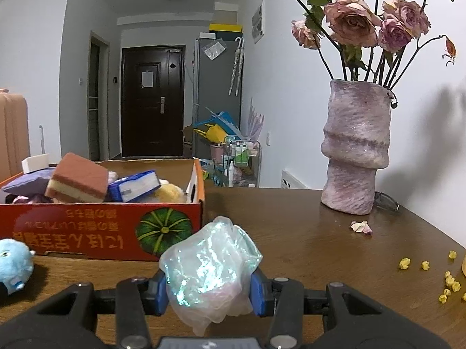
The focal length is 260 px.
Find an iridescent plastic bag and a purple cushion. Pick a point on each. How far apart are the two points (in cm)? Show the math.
Iridescent plastic bag: pixel (208, 268), depth ≈ 12.0 cm
Purple cushion: pixel (31, 184), depth ≈ 27.4 cm
Offset across the image ≈ 24.1 cm
Depth offset = 27.4 - 12.0 = 15.4 cm
Straight-line distance = sqrt(offset across the image^2 + depth offset^2) = sqrt(24.1^2 + 15.4^2) = 28.6 cm
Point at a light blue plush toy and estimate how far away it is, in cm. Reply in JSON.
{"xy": [7, 262], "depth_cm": 18.5}
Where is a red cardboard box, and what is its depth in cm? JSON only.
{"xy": [107, 230], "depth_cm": 25.5}
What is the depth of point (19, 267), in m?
0.192
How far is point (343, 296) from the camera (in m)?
0.079
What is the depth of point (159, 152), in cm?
475.6
